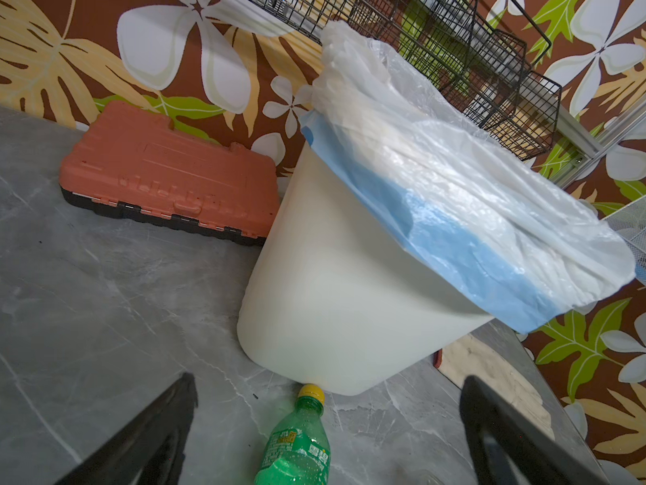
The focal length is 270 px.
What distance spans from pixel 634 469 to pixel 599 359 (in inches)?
7.24

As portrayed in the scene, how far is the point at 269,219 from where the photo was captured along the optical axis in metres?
0.413

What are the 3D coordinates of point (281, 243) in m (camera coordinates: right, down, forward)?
(-0.034, 0.001, 0.224)

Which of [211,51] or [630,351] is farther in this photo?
[630,351]

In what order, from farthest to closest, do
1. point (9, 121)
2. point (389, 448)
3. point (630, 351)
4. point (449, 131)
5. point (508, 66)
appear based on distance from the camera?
point (630, 351), point (508, 66), point (9, 121), point (389, 448), point (449, 131)

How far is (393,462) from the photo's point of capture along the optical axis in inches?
12.82

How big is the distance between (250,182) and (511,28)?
503 mm

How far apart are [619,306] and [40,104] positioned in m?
1.135

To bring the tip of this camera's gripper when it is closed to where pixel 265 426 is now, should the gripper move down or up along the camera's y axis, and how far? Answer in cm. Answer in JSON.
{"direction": "down", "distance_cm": 12.9}

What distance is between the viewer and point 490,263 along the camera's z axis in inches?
5.33

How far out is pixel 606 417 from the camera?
0.570 m

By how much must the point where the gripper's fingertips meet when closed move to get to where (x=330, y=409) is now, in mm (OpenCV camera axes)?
(9, 139, 236)

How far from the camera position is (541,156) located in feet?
2.182

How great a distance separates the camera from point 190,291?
0.340m

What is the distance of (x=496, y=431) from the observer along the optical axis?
0.072 meters

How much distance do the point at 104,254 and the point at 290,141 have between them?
34.4 centimetres

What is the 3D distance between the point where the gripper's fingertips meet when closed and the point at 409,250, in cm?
6.9

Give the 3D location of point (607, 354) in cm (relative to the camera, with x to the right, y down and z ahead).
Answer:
(62.2, 22.8, 58.6)

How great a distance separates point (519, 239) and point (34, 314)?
388 millimetres

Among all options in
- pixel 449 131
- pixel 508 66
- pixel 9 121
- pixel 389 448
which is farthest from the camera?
pixel 508 66

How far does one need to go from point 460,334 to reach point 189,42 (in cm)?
49.5

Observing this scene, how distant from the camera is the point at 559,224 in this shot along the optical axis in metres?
0.138

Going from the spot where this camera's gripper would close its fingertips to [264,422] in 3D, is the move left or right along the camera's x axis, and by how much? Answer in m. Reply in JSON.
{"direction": "left", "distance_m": 0.062}

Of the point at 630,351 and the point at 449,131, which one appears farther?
the point at 630,351

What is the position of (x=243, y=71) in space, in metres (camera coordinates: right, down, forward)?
(-0.127, -0.255, 0.433)

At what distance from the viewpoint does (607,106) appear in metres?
0.598
